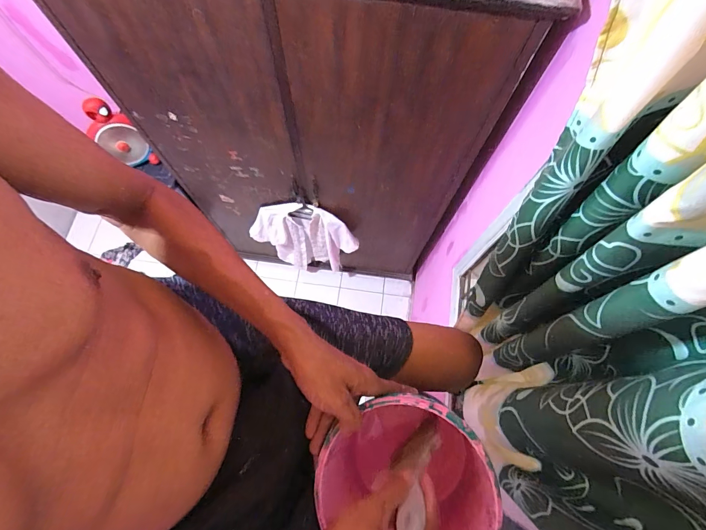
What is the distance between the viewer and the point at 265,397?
1.255 feet

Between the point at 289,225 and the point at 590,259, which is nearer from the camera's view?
the point at 590,259

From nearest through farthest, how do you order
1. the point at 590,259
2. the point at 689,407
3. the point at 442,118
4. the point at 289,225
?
1. the point at 689,407
2. the point at 590,259
3. the point at 442,118
4. the point at 289,225

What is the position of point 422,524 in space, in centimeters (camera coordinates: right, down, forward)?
(5.5, 20.4, 26.7)

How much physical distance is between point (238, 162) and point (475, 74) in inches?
36.09

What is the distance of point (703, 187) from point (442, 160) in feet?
3.453

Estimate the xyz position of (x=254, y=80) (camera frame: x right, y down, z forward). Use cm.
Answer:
(-29.0, -54.5, 100.5)

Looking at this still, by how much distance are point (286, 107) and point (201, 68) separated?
25.9 centimetres

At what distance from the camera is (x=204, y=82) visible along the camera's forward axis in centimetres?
100.6

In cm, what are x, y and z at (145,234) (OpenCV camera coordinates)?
(-20.6, -3.1, 33.8)

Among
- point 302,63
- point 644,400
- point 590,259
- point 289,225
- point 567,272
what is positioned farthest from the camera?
point 289,225

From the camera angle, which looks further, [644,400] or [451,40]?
[451,40]

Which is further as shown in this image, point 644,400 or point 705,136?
point 644,400

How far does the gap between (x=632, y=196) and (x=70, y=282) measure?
42.2cm

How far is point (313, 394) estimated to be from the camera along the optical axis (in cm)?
30.4

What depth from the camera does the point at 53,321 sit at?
0.641ft

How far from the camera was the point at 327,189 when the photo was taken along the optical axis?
1438mm

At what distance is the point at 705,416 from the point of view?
0.654ft

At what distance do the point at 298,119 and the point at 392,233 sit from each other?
71.8 cm

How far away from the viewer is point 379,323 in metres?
0.454

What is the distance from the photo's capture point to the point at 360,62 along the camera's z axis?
2.950ft

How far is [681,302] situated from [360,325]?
1.015 feet

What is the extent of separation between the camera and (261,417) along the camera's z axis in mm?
371
